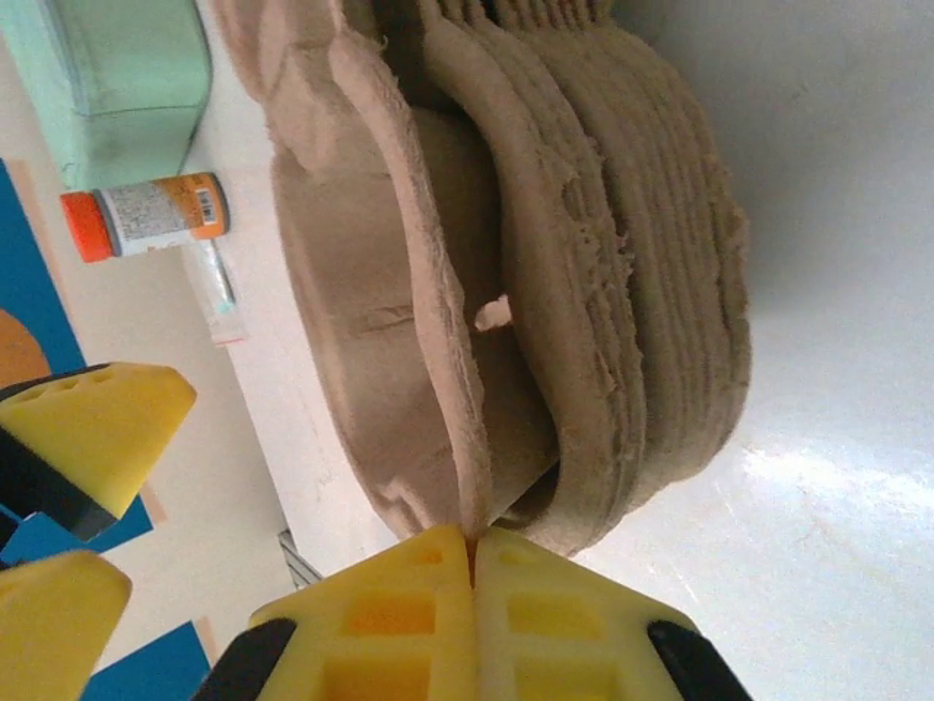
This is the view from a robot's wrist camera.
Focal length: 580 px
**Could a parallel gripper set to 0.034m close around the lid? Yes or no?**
yes

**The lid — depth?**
About 0.408m.

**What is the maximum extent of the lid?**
It's 0.049m long.

